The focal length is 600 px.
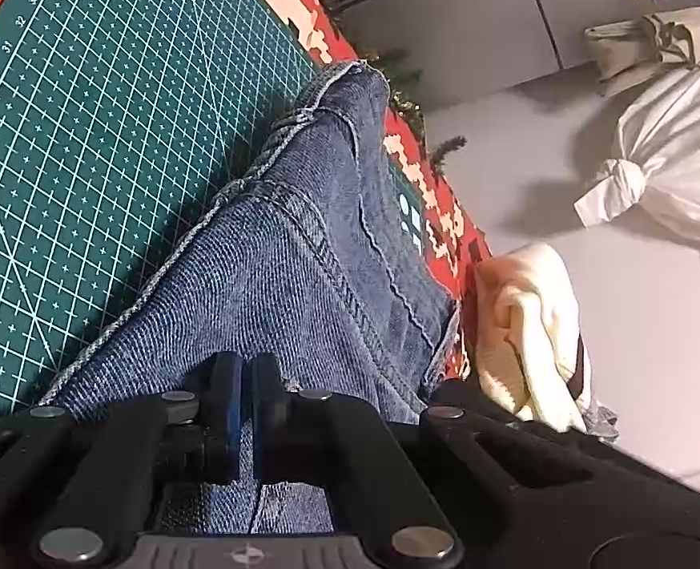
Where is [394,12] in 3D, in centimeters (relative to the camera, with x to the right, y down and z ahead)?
(14.9, -77.6, 159.7)

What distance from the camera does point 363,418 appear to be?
0.10 m

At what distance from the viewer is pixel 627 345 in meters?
1.41

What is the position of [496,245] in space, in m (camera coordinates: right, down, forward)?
(0.435, -0.108, 1.733)

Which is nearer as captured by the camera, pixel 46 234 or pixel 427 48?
pixel 46 234

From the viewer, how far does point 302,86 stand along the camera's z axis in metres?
0.28

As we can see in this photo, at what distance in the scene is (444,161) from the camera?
195.9 cm

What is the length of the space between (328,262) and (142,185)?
0.06 meters

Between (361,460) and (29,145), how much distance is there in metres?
0.11

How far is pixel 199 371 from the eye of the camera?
0.472 feet

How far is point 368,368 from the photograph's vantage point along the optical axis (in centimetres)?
21.8

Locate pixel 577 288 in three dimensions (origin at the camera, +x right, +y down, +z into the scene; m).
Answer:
(0.622, 0.021, 1.547)

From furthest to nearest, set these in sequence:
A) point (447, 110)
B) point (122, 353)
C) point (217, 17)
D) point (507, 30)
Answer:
1. point (447, 110)
2. point (507, 30)
3. point (217, 17)
4. point (122, 353)

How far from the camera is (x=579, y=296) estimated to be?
1536 mm

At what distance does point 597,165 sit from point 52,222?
1.76 metres

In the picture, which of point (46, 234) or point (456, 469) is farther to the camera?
point (46, 234)

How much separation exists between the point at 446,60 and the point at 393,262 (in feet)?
5.50

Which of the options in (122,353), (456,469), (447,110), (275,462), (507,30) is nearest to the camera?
(456,469)

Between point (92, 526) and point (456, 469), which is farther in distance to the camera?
point (456, 469)

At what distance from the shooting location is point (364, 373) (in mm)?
214

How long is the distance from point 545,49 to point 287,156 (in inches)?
69.62

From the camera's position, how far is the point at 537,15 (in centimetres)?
157.7

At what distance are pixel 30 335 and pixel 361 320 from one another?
12.1 cm
